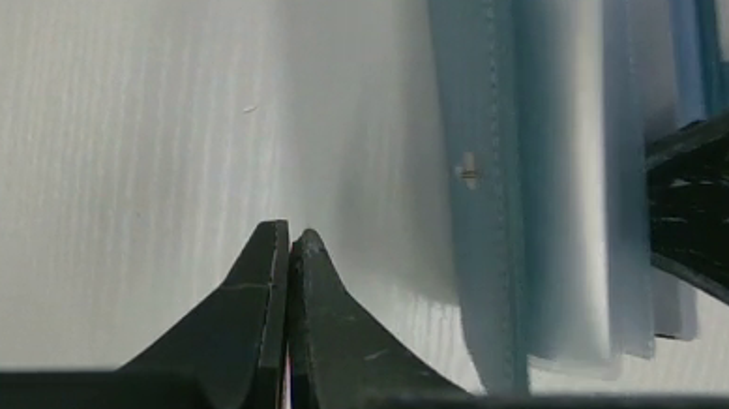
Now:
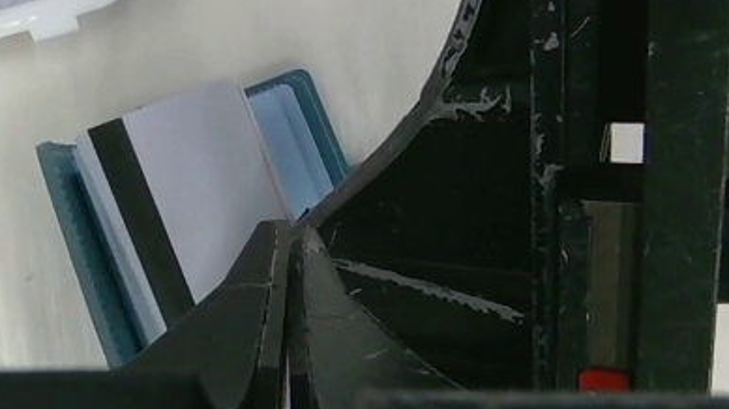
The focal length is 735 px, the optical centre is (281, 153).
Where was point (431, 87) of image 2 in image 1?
moved
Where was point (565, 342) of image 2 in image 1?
moved
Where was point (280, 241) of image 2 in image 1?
on the gripper
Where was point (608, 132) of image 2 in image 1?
out of view
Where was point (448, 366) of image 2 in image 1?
moved
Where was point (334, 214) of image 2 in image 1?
moved
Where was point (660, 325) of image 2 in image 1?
moved
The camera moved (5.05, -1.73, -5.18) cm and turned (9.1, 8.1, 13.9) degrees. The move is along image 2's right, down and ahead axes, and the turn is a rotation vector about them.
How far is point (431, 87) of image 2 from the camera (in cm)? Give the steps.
Match in image 1: it moved, so can't triangulate
Depth ≈ 13.4 cm
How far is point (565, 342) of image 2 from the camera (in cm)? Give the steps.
Match in image 1: it moved, so can't triangulate
Depth ≈ 11.8 cm
